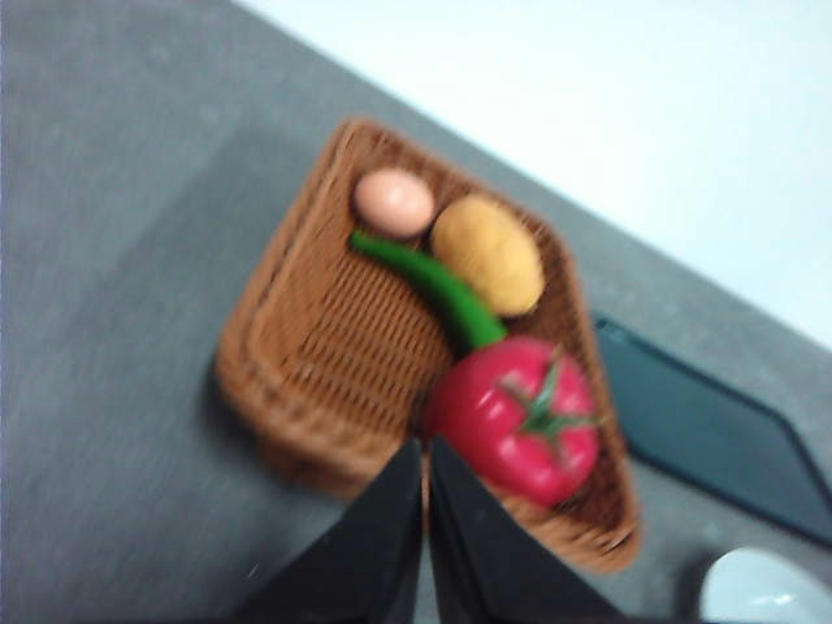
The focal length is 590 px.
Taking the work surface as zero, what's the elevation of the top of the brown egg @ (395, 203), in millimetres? 50 millimeters.
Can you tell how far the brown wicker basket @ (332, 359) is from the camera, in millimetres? 310 millimeters.
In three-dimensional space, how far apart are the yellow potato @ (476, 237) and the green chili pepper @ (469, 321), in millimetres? 69 millimeters.
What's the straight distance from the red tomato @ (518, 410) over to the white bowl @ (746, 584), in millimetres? 232 millimeters.
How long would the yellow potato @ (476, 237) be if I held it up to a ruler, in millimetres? 90 millimeters.
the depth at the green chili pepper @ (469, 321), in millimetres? 354 millimeters.
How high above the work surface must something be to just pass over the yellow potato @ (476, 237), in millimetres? 68 millimeters.
